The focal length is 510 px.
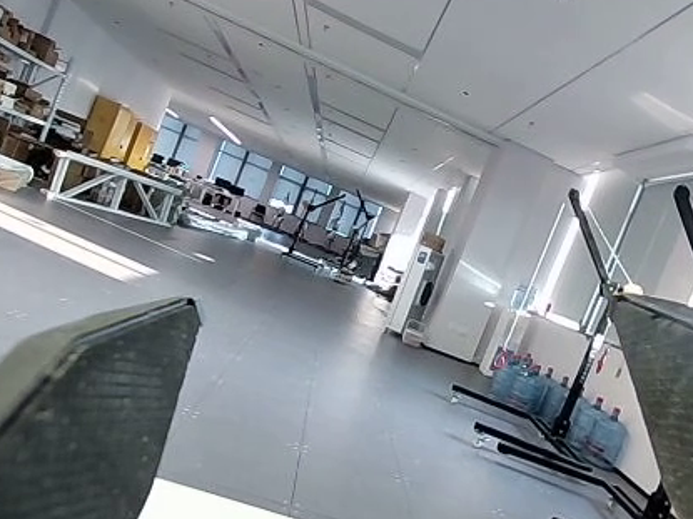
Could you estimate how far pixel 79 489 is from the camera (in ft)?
0.21

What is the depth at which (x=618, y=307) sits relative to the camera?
9.0cm

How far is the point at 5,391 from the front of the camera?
59mm

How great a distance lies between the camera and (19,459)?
0.182ft

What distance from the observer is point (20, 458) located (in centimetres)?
5.6

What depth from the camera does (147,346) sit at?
0.08 m

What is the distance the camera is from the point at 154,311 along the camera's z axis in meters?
0.09
